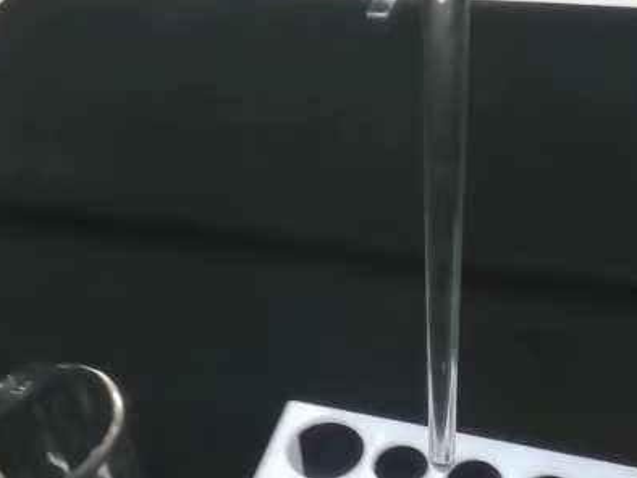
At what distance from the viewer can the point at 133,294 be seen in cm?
60.2

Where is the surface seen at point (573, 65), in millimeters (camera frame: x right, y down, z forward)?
(194, -133, 761)

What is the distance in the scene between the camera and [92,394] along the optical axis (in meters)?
0.42

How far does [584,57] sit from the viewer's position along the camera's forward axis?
2.518ft

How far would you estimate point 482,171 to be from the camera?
667 mm

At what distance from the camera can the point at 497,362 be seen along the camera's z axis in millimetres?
535

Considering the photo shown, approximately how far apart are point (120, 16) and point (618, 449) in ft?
1.95

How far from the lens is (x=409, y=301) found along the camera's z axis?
1.890 feet

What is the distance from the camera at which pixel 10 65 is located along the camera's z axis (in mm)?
834

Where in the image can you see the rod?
(447, 189)

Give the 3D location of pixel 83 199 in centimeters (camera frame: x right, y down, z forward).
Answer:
(-16.1, -2.7, 67.9)

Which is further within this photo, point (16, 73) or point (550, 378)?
point (16, 73)

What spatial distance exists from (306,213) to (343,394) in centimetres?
15.9

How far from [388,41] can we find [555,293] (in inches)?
12.62

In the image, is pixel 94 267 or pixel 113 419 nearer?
pixel 113 419

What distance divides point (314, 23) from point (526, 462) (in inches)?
21.52

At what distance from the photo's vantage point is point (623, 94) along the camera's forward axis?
72.4 cm

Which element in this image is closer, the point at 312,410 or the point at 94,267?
the point at 312,410
